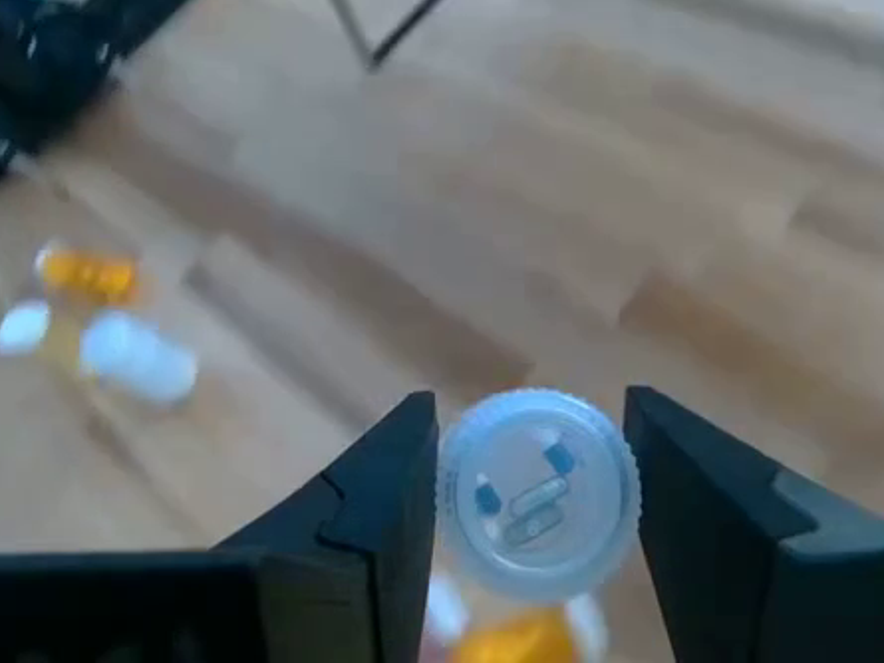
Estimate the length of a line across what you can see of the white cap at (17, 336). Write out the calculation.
True span ≈ 3.4 cm
Opposite edges: (5, 355), (41, 302)
Apparent span = sqrt((41 - 5)^2 + (355 - 302)^2) = 64 px
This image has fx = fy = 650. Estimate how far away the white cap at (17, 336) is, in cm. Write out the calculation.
Depth = focal length * true span / apparent span = 650 * 3.4 / 64 = 34.5 cm
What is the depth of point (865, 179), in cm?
34.0
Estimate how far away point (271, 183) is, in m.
0.44
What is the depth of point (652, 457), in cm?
8.7
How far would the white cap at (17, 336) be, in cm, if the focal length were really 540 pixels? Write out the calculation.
Depth = focal length * true span / apparent span = 540 * 3.4 / 64 = 28.7 cm
